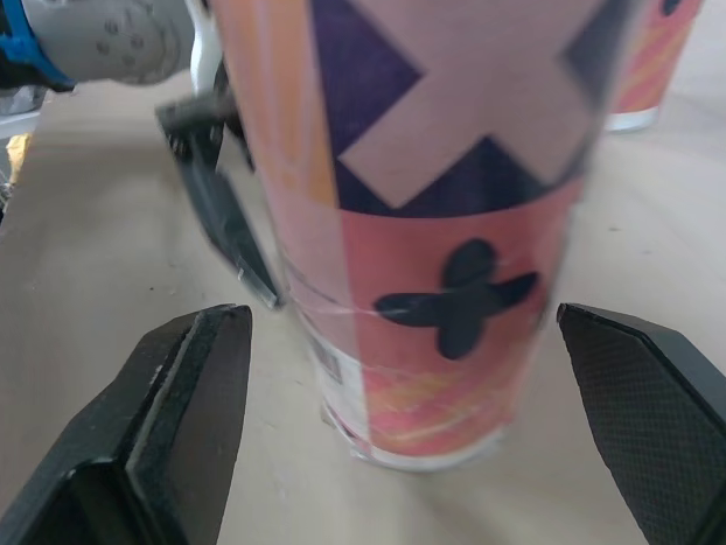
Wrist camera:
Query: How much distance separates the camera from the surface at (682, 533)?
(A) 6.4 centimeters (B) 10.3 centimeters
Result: A
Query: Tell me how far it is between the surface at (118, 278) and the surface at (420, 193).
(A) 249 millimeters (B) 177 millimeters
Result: B
